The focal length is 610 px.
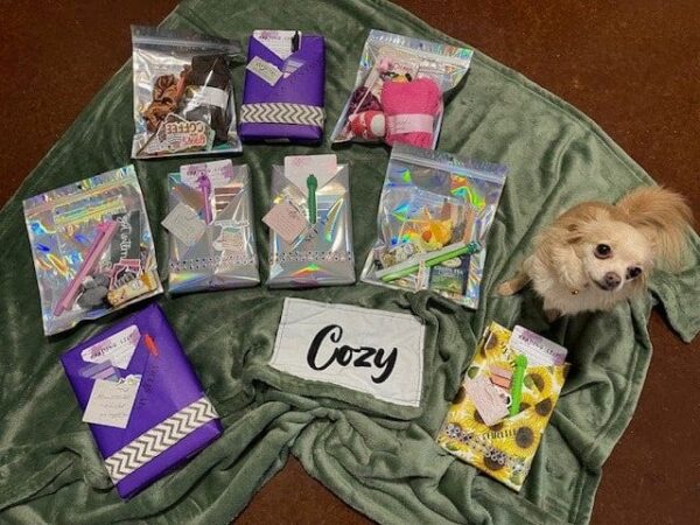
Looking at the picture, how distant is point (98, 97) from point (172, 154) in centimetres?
28

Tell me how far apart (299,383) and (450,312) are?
13.5 inches

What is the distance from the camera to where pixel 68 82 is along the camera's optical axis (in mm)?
1530

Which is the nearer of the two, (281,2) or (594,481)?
(594,481)

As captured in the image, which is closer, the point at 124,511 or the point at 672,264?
the point at 672,264

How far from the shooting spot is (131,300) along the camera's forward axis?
4.18ft

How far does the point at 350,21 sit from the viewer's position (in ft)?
4.95

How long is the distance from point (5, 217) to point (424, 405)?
40.1 inches

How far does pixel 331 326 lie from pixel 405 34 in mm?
742

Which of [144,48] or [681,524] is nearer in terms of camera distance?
[681,524]

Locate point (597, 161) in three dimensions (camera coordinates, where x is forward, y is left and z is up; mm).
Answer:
(1382, -560, 228)

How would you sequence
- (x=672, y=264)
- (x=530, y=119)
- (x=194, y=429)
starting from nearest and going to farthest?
(x=672, y=264), (x=194, y=429), (x=530, y=119)

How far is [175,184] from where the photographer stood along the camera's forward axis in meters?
1.35

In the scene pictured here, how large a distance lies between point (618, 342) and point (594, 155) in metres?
0.42

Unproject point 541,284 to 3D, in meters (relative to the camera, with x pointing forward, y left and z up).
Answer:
(1.09, -0.34, -0.04)

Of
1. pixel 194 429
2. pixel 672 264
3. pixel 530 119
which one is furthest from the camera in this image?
pixel 530 119

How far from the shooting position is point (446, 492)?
1172mm

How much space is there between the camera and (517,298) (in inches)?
50.3

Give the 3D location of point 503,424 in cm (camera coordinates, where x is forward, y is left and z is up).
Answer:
(118, -30, -31)

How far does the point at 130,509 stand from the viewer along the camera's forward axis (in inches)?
45.9

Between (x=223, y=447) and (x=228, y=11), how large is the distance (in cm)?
105

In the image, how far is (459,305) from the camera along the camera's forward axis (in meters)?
1.27

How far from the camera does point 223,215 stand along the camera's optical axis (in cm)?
132
